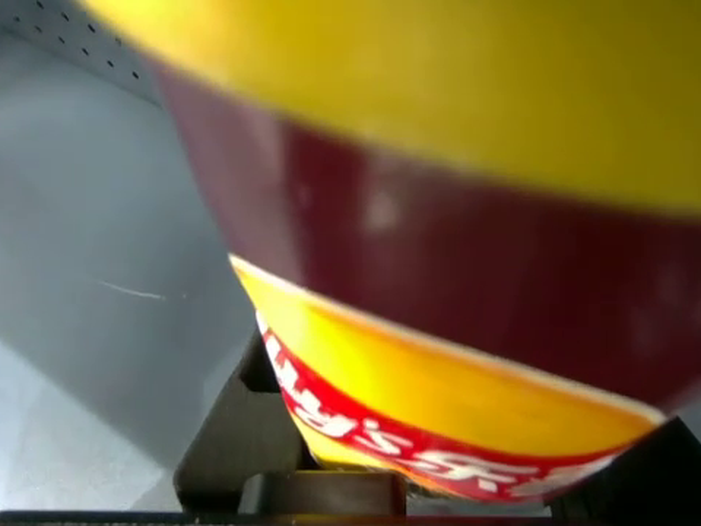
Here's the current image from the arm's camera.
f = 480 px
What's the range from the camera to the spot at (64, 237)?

10.8 inches.

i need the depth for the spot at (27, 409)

8.6 inches.

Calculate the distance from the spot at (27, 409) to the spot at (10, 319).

2.0 inches.

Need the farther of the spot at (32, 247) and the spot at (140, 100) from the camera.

The spot at (140, 100).

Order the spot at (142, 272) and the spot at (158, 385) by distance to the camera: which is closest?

The spot at (158, 385).

